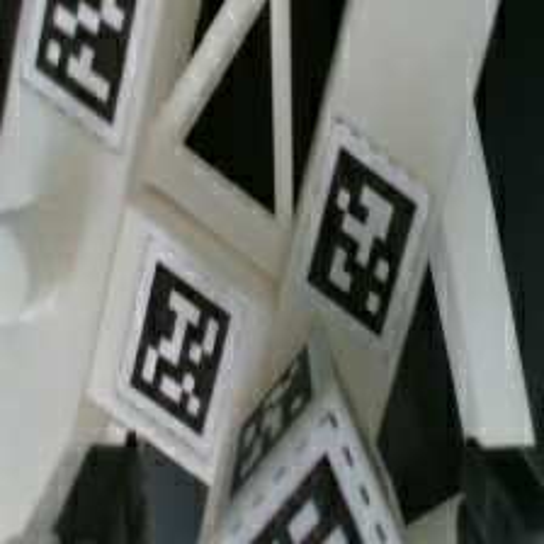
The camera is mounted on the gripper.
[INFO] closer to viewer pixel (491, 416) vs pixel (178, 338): pixel (178, 338)
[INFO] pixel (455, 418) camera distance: 19.6 cm
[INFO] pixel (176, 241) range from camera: 9.4 cm
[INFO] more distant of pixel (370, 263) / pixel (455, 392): pixel (455, 392)
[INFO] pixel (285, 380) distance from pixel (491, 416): 12.2 cm
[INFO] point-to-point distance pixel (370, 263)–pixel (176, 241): 4.7 cm
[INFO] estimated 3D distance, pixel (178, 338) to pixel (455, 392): 15.4 cm
